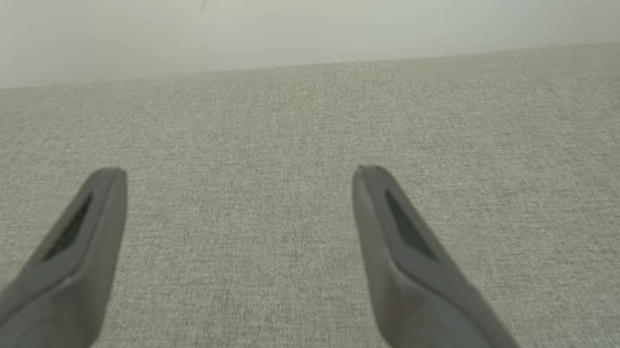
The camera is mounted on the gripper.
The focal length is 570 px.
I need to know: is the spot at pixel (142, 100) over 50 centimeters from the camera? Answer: no
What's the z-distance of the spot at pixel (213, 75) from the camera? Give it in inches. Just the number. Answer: 14.1
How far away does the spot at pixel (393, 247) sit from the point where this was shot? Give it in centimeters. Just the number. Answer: 9.1
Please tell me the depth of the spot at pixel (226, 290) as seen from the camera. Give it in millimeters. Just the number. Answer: 207
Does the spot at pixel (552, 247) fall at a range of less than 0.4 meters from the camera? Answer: yes
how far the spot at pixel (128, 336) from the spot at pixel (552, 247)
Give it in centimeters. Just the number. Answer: 15.4
